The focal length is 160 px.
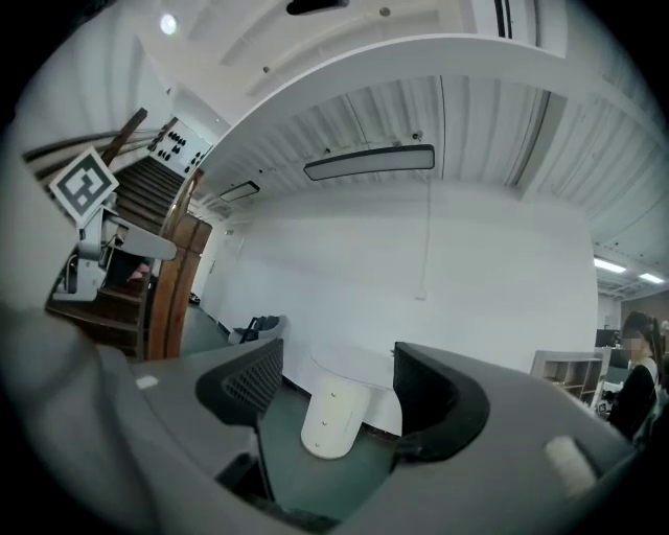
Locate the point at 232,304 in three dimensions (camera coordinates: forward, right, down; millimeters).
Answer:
(2220, -1708, 627)

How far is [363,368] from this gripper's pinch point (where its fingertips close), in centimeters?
100.5

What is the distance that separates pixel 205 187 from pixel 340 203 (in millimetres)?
2793

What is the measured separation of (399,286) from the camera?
4.201 ft

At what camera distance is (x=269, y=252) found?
2.161 meters

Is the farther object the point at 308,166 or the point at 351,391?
the point at 308,166

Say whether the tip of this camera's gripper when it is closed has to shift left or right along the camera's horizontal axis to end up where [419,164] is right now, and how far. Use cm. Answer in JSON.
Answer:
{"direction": "right", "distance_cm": 60.4}

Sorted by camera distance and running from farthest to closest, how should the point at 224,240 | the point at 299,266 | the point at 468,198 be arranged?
the point at 224,240, the point at 299,266, the point at 468,198

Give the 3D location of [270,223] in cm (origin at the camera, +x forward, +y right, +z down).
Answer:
(238.1, -110.6, -69.2)

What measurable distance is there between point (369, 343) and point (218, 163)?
2732 mm

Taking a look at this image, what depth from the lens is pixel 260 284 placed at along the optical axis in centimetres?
204.1

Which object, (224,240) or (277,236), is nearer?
(277,236)

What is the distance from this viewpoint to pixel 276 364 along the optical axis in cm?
8.0

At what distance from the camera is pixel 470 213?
1160mm

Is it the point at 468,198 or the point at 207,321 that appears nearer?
the point at 468,198

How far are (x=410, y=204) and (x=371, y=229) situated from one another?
475 mm

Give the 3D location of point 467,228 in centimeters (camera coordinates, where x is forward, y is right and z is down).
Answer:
(114.8, 114.7, -33.3)

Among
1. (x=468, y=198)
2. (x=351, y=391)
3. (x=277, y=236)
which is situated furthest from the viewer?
(x=277, y=236)

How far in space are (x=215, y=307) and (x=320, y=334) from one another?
91.76 inches

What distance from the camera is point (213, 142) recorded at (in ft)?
4.721

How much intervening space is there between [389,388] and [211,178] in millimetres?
3833

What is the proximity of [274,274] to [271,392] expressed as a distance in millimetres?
2070

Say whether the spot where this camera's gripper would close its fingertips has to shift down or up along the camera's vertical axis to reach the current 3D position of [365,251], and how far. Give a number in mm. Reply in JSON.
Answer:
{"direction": "up", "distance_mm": 194}

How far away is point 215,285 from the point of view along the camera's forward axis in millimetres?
2655

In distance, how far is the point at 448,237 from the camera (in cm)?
120.6

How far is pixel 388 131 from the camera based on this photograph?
106.9cm

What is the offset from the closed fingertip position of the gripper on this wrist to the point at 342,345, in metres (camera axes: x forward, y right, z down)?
(1.227, 0.041, 0.668)
